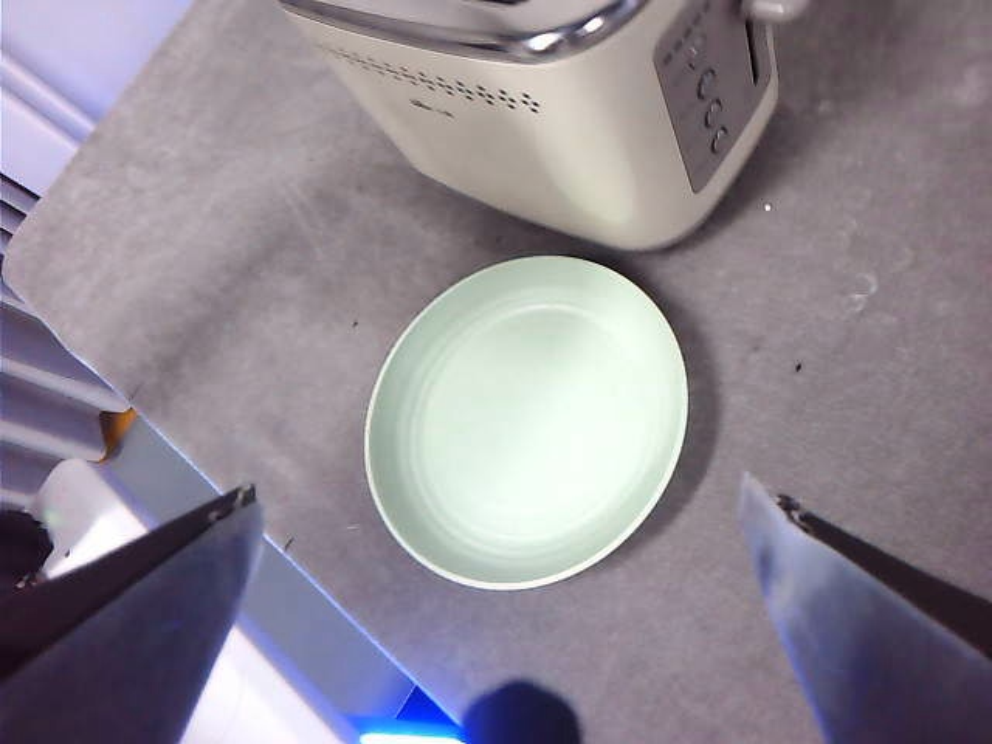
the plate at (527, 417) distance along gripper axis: 10.3 in
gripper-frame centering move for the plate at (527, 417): 0.5 in to the right, 4.1 in down
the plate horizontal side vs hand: right
